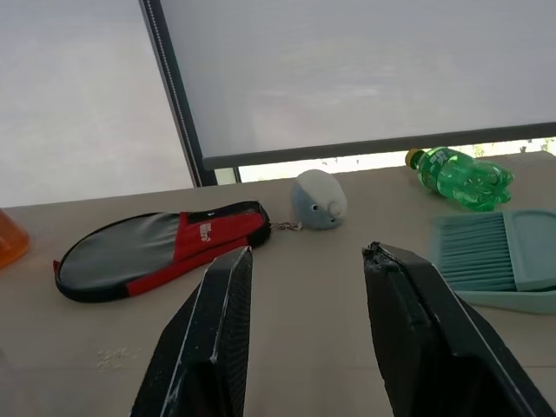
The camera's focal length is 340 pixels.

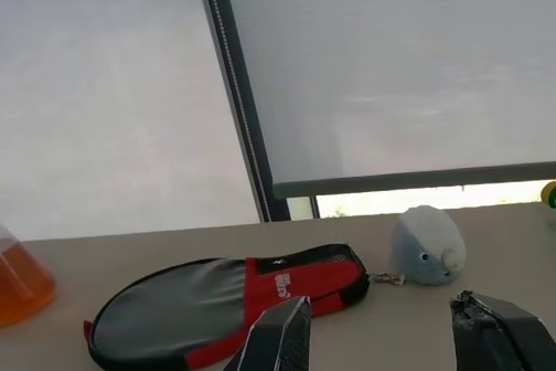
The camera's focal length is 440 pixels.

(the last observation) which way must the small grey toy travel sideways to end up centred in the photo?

left

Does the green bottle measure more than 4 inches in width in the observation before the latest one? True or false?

false

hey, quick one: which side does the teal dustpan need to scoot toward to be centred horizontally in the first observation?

left

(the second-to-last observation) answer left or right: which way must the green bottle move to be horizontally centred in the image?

left

